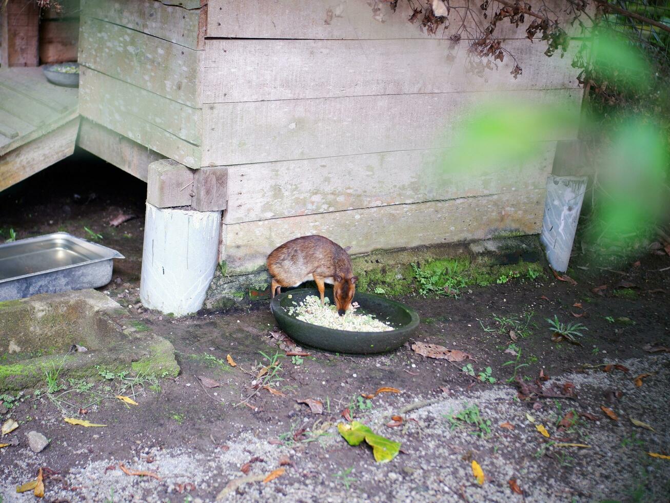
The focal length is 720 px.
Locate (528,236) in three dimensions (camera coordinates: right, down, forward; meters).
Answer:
(1.75, -0.14, 6.47)

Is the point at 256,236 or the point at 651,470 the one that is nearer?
the point at 651,470

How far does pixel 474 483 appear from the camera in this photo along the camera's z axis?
3504mm

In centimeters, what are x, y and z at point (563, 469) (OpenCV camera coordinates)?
(117, 112, 367)

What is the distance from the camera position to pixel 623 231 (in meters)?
7.05

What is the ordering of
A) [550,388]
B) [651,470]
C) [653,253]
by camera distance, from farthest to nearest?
[653,253], [550,388], [651,470]

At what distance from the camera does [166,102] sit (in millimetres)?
4910

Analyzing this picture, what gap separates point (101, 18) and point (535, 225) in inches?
158

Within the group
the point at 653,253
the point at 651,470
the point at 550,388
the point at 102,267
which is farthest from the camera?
the point at 653,253

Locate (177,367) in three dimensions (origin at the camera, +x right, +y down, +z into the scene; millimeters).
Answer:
(-941, 696, 4285)

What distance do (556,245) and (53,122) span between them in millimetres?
4493

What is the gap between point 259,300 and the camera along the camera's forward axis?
5410 mm

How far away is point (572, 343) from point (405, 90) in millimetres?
2228

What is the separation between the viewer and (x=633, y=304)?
6125 millimetres

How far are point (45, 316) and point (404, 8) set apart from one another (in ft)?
10.8

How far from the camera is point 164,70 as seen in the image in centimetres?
487

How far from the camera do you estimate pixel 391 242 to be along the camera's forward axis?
229 inches

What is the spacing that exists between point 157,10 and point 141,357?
232cm

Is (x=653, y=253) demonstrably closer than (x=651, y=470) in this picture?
No

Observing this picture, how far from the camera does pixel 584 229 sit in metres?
7.12

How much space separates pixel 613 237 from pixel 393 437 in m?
4.18

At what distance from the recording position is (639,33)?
6.01 m

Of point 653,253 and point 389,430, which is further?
point 653,253
